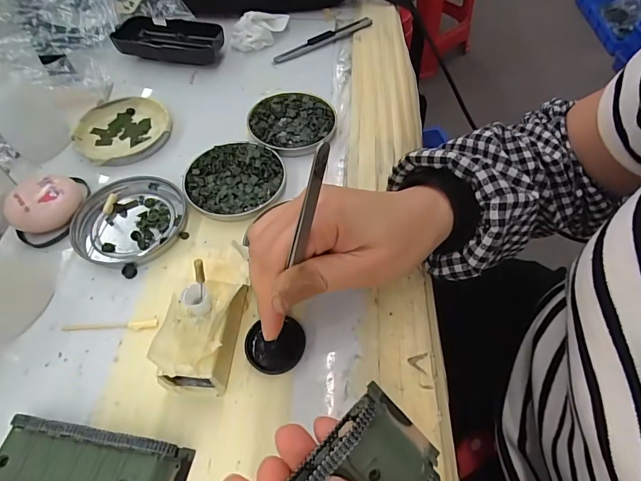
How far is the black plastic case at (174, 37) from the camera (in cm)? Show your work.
Endpoints: (110, 34), (223, 46)
Real size ~ 12.0 cm
Size in pixels = sqrt((223 - 110)**2 + (46 - 34)**2) = 114 px
Focal length ~ 400 px
Depth = focal length * real size / size in pixels = 400 * 12.0 / 114 = 42.1 cm
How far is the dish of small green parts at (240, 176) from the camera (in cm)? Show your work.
Endpoints: (183, 180), (285, 180)
Real size ~ 8.2 cm
Size in pixels = 285 - 183 = 102 px
Depth = focal length * real size / size in pixels = 400 * 8.2 / 102 = 32.2 cm
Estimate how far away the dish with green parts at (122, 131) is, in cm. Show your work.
Endpoints: (75, 146), (170, 114)
Real size ~ 8.9 cm
Size in pixels = sqrt((170 - 75)**2 + (146 - 114)**2) = 100 px
Depth = focal length * real size / size in pixels = 400 * 8.9 / 100 = 35.6 cm
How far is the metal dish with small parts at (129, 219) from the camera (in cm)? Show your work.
Endpoints: (71, 221), (186, 221)
Real size ~ 8.7 cm
Size in pixels = 186 - 71 = 115 px
Depth = focal length * real size / size in pixels = 400 * 8.7 / 115 = 30.3 cm
